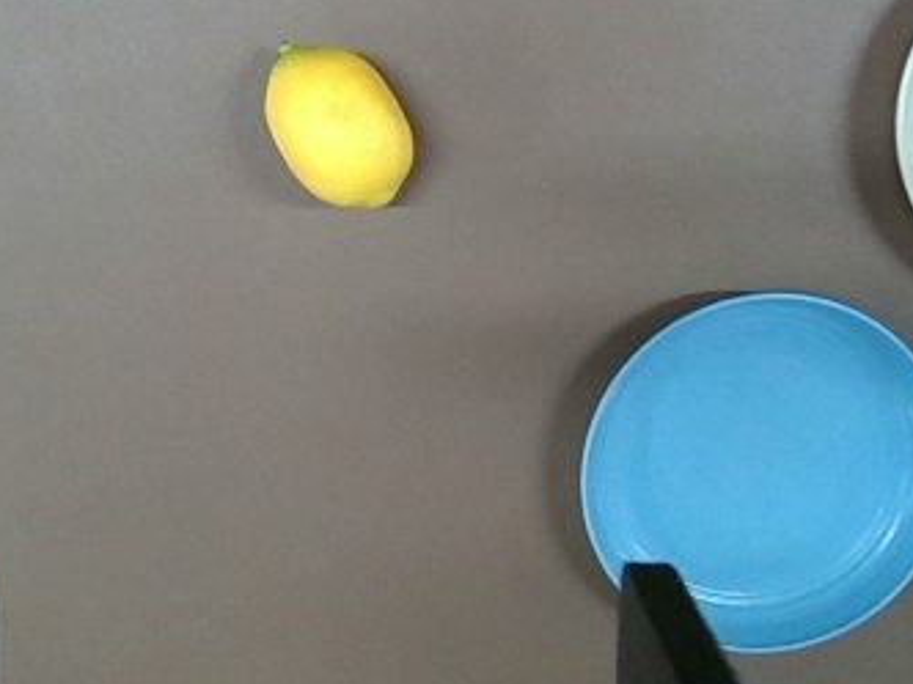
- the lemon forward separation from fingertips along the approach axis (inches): 13.6
